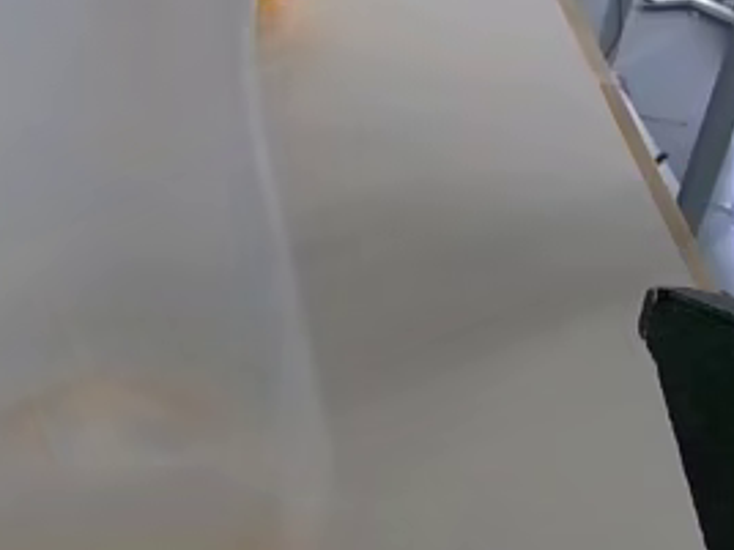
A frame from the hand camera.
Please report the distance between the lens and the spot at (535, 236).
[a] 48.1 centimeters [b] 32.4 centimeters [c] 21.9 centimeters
b

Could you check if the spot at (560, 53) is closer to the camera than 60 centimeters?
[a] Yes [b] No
a

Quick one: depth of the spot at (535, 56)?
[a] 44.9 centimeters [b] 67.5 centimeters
a

